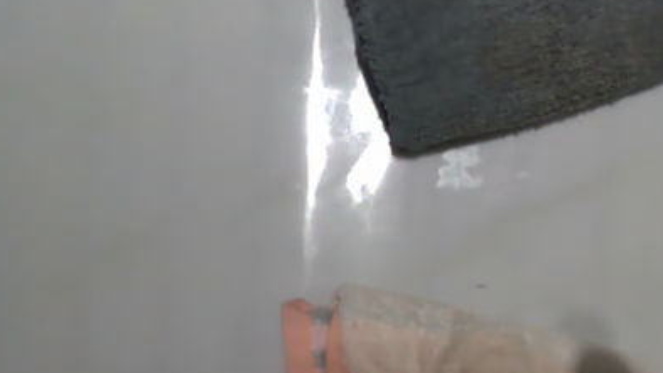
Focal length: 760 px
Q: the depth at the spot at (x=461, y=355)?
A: 0.354 m
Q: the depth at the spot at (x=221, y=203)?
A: 0.401 m
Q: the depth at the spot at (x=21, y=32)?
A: 0.411 m
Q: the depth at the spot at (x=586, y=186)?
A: 0.398 m
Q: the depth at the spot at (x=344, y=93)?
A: 0.404 m
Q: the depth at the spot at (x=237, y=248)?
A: 0.399 m
